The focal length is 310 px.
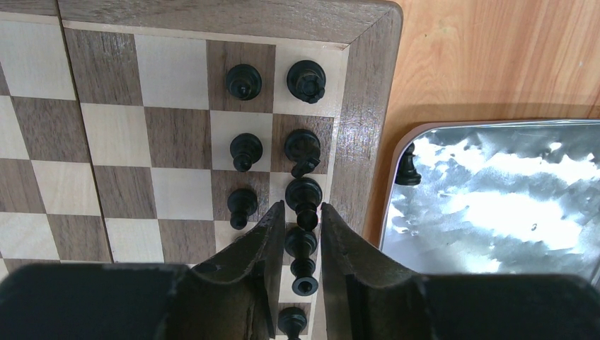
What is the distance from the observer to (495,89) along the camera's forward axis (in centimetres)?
17.4

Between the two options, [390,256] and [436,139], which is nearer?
[436,139]

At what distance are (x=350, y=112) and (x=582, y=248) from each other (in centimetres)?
21.4

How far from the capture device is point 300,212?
0.152 metres

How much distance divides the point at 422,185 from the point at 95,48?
182 millimetres

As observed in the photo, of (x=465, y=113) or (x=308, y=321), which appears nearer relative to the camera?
(x=465, y=113)

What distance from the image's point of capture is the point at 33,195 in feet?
0.508

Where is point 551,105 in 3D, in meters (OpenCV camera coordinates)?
(0.147, -0.040, 0.180)

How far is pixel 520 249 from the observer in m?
0.218

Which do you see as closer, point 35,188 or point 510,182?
point 35,188

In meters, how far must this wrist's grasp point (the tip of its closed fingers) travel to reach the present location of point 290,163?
0.024

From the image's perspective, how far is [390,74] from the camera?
0.143 m

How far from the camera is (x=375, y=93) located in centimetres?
14.6

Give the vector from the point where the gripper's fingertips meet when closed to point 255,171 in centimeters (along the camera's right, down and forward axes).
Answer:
(-2.5, -1.8, 0.9)

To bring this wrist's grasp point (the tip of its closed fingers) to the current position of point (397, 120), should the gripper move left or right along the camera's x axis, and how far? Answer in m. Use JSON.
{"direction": "right", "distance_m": 0.055}

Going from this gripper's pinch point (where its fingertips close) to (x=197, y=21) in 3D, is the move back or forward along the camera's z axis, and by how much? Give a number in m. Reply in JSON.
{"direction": "back", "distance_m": 0.022}

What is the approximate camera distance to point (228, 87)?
13.4cm

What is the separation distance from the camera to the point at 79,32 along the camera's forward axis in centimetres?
12.6

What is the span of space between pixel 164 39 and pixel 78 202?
0.319ft

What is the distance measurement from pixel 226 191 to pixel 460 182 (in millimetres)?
141

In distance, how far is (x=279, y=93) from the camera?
0.142 metres

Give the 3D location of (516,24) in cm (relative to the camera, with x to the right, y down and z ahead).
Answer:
(11.2, -7.9, 16.0)

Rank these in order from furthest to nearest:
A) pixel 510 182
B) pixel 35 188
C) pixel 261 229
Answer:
pixel 510 182, pixel 35 188, pixel 261 229

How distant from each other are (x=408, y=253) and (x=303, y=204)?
0.101 m

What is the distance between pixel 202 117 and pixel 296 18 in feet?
0.202

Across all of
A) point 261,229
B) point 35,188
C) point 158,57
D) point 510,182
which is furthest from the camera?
point 510,182

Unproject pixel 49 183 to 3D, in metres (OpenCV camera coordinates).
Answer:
(-0.129, 0.005, 0.152)
